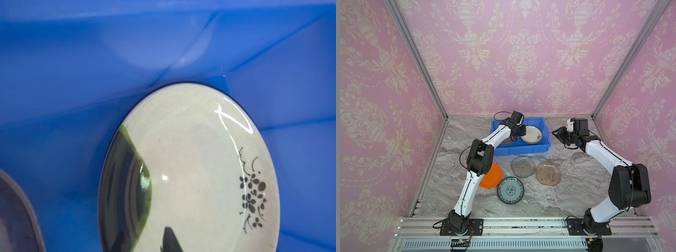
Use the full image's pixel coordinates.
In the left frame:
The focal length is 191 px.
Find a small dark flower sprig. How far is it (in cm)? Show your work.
Pixel: (249, 201)
Endpoints: (244, 190), (265, 189)
Apparent span = sqrt((265 - 244)^2 + (190 - 189)^2) = 21 px
Real span: about 1.8 cm
Depth = focal length * real span / apparent span = 191 * 1.8 / 21 = 16.4 cm
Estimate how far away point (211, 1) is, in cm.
7.4
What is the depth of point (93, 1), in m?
0.057
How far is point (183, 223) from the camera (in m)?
0.140
